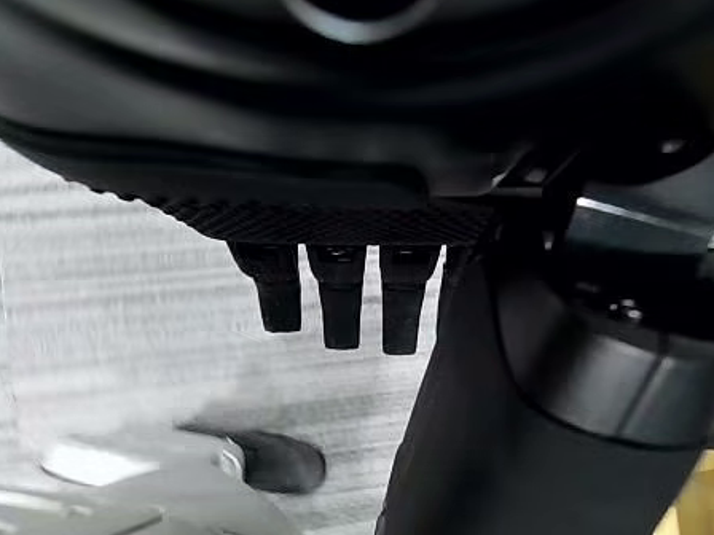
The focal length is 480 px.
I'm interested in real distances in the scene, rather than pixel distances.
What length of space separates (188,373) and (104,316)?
0.354ft

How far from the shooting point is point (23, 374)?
1.717 ft

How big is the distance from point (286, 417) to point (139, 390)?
0.16 m

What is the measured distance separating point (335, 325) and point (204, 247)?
1.267 feet

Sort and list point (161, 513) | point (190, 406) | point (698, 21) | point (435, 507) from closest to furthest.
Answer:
point (698, 21) < point (435, 507) < point (161, 513) < point (190, 406)

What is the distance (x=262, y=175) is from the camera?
0.208 feet

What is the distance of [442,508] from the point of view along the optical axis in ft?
0.21

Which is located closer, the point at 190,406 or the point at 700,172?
the point at 700,172

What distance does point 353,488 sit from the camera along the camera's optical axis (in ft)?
1.74

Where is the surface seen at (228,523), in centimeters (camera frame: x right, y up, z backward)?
(-3.2, -6.4, -11.6)

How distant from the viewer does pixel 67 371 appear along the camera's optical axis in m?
0.53

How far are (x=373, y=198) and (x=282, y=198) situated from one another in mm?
13

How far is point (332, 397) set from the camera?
1.789 feet

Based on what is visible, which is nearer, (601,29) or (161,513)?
(601,29)

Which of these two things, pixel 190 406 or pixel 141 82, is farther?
pixel 190 406

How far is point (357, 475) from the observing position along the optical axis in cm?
53.4

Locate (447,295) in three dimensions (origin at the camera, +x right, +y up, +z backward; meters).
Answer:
(0.020, -0.006, -0.106)

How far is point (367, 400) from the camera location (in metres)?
0.55

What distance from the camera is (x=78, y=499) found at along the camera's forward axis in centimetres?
12.3

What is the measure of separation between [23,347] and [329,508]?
14.57 inches

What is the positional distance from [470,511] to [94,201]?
0.59 metres

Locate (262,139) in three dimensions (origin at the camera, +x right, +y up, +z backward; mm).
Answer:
(-11, 14, -58)

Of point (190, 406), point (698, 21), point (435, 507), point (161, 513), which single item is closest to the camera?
point (698, 21)
